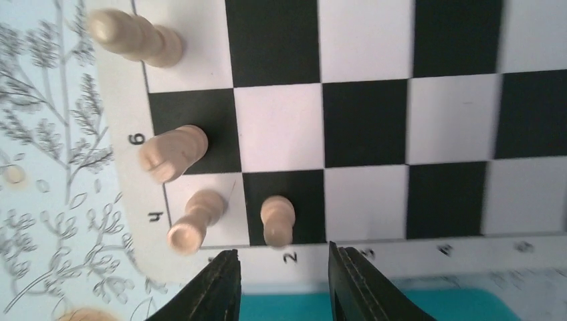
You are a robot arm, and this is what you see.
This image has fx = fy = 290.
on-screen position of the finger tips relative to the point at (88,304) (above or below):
above
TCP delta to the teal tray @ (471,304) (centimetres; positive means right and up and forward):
[8.9, -5.1, 2.7]
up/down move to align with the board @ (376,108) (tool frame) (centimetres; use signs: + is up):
4.0
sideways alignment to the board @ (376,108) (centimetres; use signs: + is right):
3.6
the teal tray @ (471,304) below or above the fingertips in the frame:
below
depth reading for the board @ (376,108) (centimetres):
12.2
